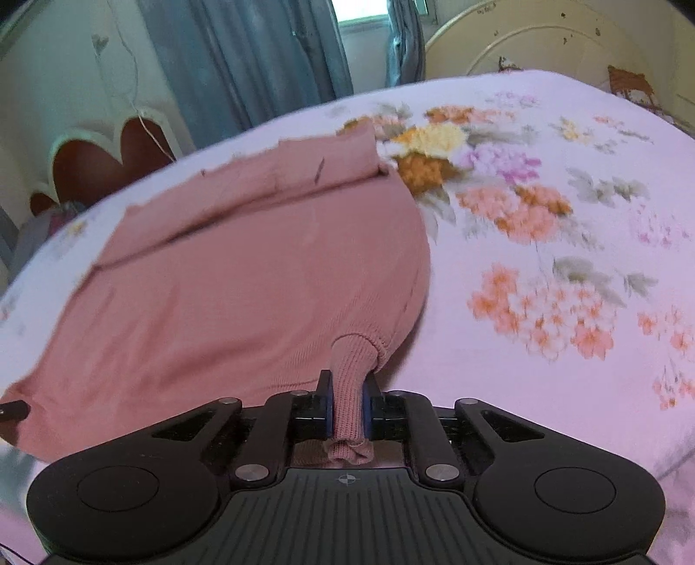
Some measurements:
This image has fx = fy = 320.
camera-nearest of the spot at pixel (362,515) and the scalloped headboard near (104,160): the spot at pixel (362,515)
camera range to the spot at pixel (419,90): 0.633 m
the spot at pixel (242,337) depth estimate: 0.240 m
